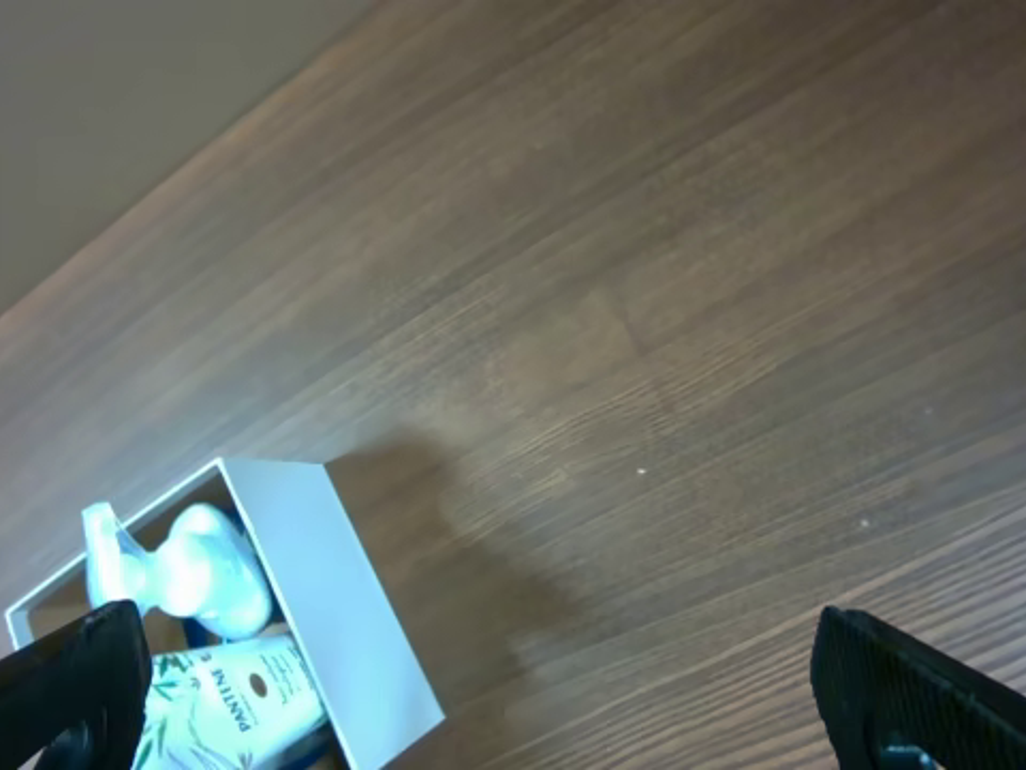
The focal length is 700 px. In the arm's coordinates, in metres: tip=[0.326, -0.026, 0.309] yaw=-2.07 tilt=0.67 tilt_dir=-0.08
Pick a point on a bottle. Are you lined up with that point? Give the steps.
Bottle: at (197, 578)
Where the gripper would land, going straight down: (674, 535)
Gap right in the image ≈ -0.229 m
Gap up in the image ≈ -0.020 m
Image right, in the arm's axes = (cos(yaw), sin(yaw)) = (cos(-2.07), sin(-2.07)) = (-0.479, -0.878)
Image up, in the arm's axes = (-sin(yaw), cos(yaw)) = (0.878, -0.479)
Move = gap right * image right + gap up * image up = -0.229 * (-0.479, -0.878) + (-0.020) * (0.878, -0.479) = (0.092, 0.211) m
Goal = tip + move = (0.326, -0.026) + (0.092, 0.211) = (0.418, 0.185) m
Length of the move = sqrt(0.092^2 + 0.211^2) = 0.230 m
Lined up (within 0.02 m)? 0.230 >= 0.02, so no
